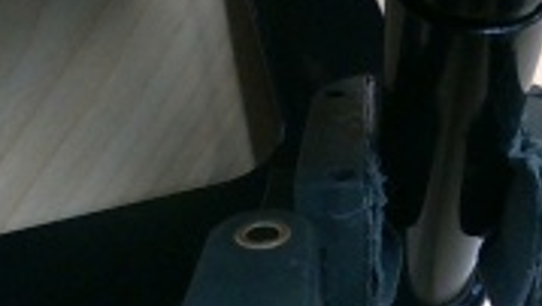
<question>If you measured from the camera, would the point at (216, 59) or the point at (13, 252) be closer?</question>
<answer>point at (13, 252)</answer>
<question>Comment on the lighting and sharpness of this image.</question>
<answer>The image is dim and rather soft, with deep shadows and little fine detail.</answer>
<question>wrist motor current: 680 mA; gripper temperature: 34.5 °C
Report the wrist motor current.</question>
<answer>680 mA</answer>
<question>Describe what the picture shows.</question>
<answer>A close-up shows a shiny dark cylindrical post beside dark blue-grey pieces with frayed edges, one with a ringed hole, and a pale, wood-like surface at the upper left.</answer>
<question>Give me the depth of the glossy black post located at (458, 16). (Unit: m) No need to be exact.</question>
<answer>0.07</answer>
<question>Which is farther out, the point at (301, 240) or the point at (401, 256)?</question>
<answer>point at (401, 256)</answer>
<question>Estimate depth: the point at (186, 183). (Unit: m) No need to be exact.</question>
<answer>0.14</answer>
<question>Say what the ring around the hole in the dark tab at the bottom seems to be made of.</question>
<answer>Metal, possibly brass</answer>
